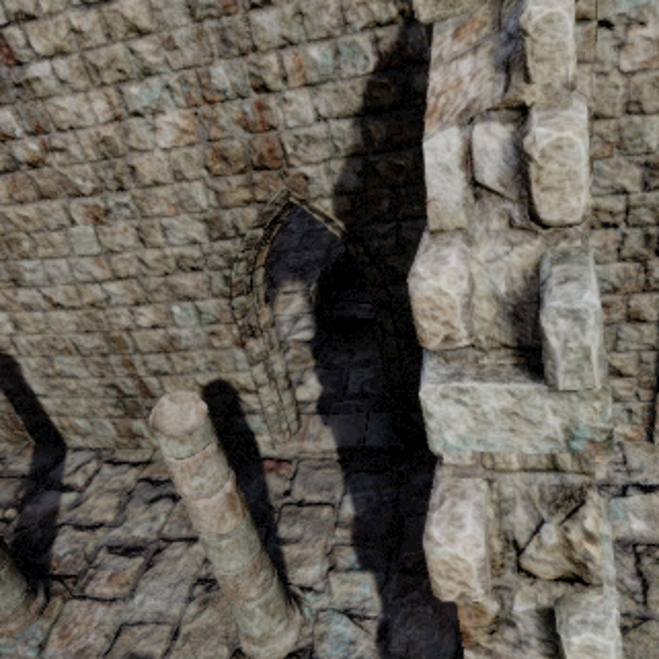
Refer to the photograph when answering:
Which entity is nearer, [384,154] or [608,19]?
[608,19]

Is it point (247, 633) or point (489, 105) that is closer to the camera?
point (489, 105)

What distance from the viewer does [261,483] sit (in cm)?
974

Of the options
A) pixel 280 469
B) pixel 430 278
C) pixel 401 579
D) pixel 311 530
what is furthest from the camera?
pixel 280 469

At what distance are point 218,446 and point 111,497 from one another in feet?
15.9

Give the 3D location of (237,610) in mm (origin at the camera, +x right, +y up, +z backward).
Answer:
(-950, -2879, -7164)

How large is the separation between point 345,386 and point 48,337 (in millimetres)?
4639

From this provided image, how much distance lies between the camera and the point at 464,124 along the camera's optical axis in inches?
104

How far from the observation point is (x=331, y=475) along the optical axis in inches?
375

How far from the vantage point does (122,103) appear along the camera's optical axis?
7.33 meters

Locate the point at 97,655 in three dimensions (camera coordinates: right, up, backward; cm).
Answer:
(-269, -375, -812)

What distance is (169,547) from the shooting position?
30.2ft

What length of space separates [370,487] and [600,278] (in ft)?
13.6

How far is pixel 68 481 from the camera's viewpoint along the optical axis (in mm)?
10721

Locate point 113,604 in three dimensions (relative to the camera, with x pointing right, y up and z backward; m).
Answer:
(-2.68, -3.38, -8.65)

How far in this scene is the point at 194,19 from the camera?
656cm

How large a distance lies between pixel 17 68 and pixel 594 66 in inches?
245

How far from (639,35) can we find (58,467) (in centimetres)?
1020

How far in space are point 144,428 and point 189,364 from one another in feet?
5.69

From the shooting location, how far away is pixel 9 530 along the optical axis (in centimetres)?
1010

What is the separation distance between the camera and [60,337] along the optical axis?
32.2 feet

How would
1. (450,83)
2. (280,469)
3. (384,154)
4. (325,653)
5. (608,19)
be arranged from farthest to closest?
(280,469)
(325,653)
(384,154)
(608,19)
(450,83)

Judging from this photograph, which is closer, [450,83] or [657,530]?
[450,83]
